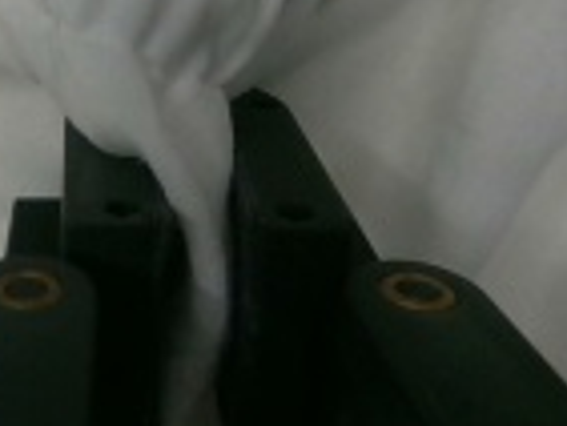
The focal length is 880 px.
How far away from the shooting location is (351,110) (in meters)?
0.12

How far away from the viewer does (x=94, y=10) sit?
0.09 metres

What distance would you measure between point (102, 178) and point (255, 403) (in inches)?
0.96

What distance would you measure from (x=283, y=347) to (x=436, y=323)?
0.01 m

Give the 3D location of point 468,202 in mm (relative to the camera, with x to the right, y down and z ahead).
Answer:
(21, -2, 114)

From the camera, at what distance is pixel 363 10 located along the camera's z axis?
117 mm

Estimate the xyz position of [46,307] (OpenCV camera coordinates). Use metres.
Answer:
(-0.018, 0.008, 0.067)

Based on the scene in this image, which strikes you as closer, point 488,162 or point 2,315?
point 2,315

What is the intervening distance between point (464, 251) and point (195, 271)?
41mm

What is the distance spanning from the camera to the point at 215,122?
9.0 cm

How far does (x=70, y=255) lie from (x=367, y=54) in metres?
0.06

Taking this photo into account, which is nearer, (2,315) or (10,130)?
(2,315)

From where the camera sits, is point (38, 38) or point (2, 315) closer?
point (2, 315)

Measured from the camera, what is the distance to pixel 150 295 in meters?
0.08

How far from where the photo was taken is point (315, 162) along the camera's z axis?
0.282 ft

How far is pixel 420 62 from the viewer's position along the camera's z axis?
0.12 m

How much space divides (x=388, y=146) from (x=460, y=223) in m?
0.01

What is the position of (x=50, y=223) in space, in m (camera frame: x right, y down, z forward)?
(-0.022, 0.001, 0.082)

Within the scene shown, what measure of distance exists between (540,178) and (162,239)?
0.05 meters

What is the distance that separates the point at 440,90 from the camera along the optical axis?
0.12 metres

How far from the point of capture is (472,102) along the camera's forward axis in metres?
0.12
